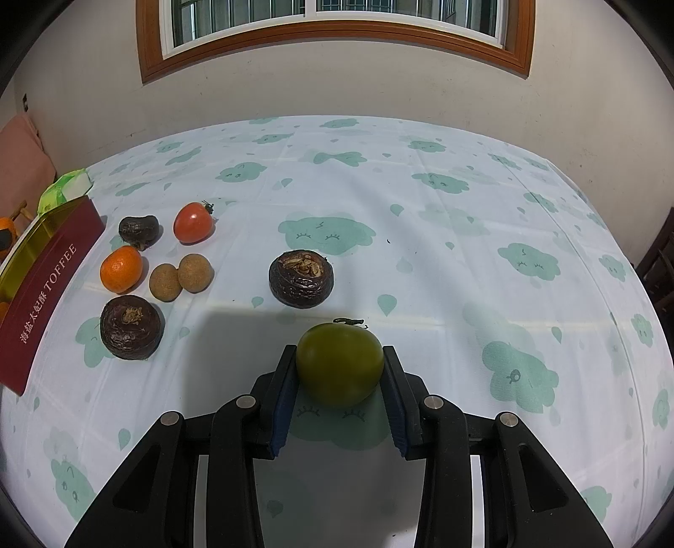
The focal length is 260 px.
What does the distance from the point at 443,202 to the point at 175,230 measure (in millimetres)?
240

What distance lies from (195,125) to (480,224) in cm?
114.4

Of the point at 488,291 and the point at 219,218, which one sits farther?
the point at 219,218

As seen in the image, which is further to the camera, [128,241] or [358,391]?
[128,241]

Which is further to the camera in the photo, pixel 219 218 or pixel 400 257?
pixel 219 218

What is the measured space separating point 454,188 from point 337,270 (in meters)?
0.178

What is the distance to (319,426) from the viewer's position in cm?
10.7

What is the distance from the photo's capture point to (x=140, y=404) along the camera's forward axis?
0.104 meters

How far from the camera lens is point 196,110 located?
2.532ft

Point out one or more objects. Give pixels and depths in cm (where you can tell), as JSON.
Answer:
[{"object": "mandarin", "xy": [121, 270], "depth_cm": 13.9}, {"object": "green tomato", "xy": [339, 363], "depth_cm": 9.7}, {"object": "tin", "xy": [46, 270]}, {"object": "red tomato", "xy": [193, 222], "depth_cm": 17.3}]

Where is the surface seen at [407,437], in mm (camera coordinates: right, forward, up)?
(21, 65, -45)

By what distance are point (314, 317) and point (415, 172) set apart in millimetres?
217

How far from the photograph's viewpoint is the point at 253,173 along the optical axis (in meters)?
0.263

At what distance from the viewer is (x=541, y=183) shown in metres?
0.297

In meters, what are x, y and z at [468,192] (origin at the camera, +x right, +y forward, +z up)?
(0.143, 0.246, 0.103)

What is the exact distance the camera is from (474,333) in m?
0.136

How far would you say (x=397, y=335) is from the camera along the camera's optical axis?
0.138m

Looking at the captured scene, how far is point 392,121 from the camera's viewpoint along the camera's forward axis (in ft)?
1.325
